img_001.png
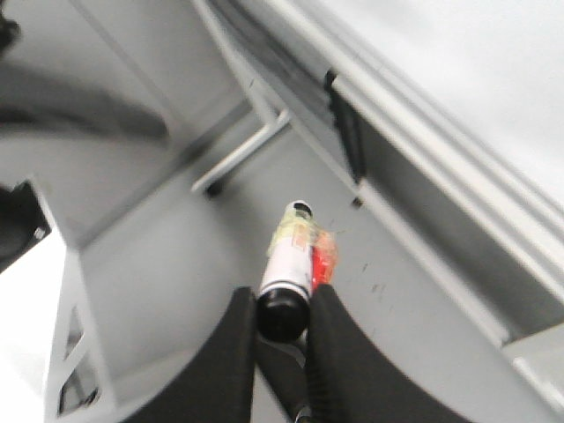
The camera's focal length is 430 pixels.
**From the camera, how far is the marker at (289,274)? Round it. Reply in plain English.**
Somewhere near 12 cm.

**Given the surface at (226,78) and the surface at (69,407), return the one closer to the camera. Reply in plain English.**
Looks like the surface at (69,407).

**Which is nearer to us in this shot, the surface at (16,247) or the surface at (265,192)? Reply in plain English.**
The surface at (16,247) is the nearer one.

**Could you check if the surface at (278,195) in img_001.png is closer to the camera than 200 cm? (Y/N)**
Y

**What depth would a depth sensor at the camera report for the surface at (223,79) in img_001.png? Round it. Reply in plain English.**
The camera is 117 cm from the surface at (223,79) in img_001.png.

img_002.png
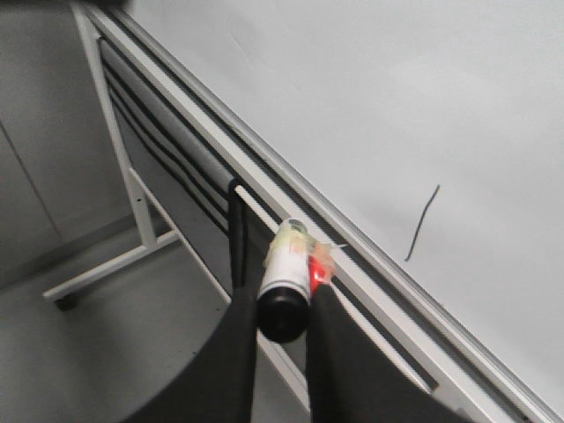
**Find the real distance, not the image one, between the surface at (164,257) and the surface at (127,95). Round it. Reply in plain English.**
The distance is about 73 cm.

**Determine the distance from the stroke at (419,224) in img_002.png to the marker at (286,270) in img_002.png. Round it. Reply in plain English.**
They're about 19 cm apart.

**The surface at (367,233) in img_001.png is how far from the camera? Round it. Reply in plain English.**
Approximately 115 cm.

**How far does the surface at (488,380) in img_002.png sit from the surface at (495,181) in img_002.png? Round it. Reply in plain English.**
Around 17 cm.

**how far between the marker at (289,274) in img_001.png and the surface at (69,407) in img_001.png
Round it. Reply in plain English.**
Approximately 51 cm.

